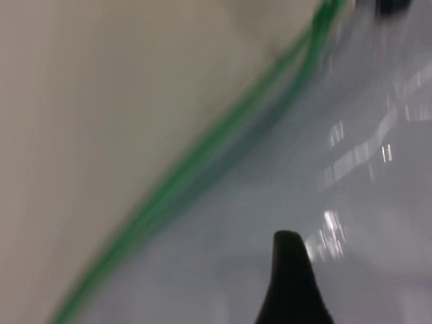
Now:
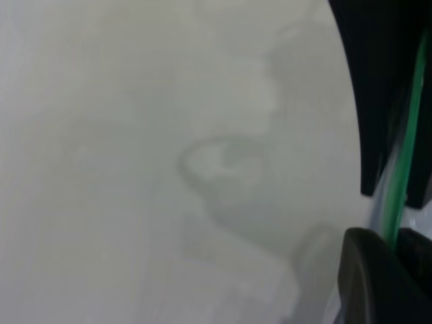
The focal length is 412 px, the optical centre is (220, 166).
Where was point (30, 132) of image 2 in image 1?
[61, 11]
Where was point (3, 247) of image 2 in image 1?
[51, 116]
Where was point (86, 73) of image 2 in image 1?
out of view
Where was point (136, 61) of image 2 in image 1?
out of view
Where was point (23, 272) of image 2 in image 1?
[71, 136]
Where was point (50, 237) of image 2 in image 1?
[90, 108]
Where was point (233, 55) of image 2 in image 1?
out of view
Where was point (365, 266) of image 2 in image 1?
on the gripper
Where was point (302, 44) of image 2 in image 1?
out of view
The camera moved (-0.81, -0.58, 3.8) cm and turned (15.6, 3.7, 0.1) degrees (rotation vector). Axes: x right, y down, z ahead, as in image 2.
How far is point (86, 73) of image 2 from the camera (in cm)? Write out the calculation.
In image 1: out of view, so can't triangulate
Depth by eye ≈ 36.9 cm
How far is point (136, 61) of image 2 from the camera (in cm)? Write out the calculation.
In image 1: out of view, so can't triangulate
Depth by eye ≈ 37.1 cm
